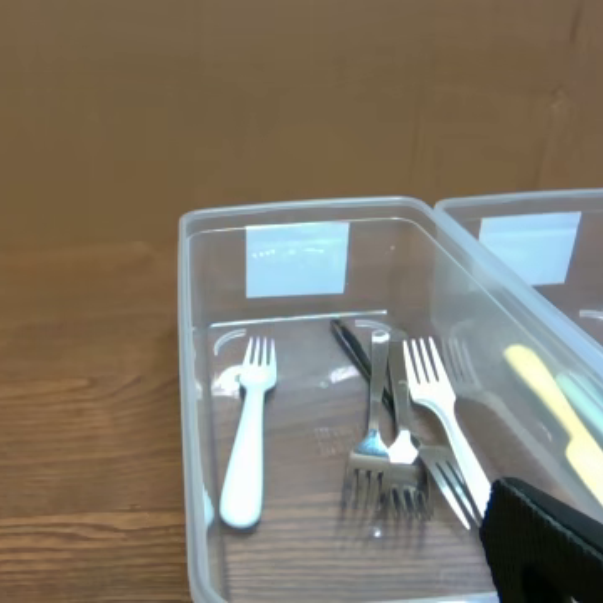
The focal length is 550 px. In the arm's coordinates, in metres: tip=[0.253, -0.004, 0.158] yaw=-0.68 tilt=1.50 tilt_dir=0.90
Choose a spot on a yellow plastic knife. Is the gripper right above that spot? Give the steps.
Yellow plastic knife: pixel (598, 474)
Spot straight below the gripper: below the picture
Error right in the picture: about 0.201 m
Error up in the picture: about 0.144 m
Picture right, in the arm's axes = (cos(yaw), sin(yaw)) = (cos(-0.68), sin(-0.68)) = (0.778, -0.629)
Picture up, in the arm's axes = (-sin(yaw), cos(yaw)) = (0.629, 0.778)
Move = error right * picture right + error up * picture up = 0.201 * (0.778, -0.629) + 0.144 * (0.629, 0.778) = (0.247, -0.014) m
New position = tip + move = (0.253, -0.004) + (0.247, -0.014) = (0.500, -0.018) m
Distance to move = sqrt(0.247^2 + (-0.014)^2) = 0.247 m
Lined up (within 0.02 m)? 0.247 >= 0.02, so no
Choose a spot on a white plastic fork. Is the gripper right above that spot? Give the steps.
White plastic fork: pixel (242, 491)
Spot straight below the gripper: below the picture
Error right in the picture: about 0.005 m
Error up in the picture: about 0.138 m
Picture right, in the arm's axes = (cos(yaw), sin(yaw)) = (cos(-0.68), sin(-0.68)) = (0.778, -0.629)
Picture up, in the arm's axes = (-sin(yaw), cos(yaw)) = (0.629, 0.778)
Move = error right * picture right + error up * picture up = 0.005 * (0.778, -0.629) + 0.138 * (0.629, 0.778) = (0.091, 0.104) m
New position = tip + move = (0.253, -0.004) + (0.091, 0.104) = (0.344, 0.100) m
Distance to move = sqrt(0.091^2 + 0.104^2) = 0.138 m
Lined up (within 0.02 m)? 0.138 >= 0.02, so no
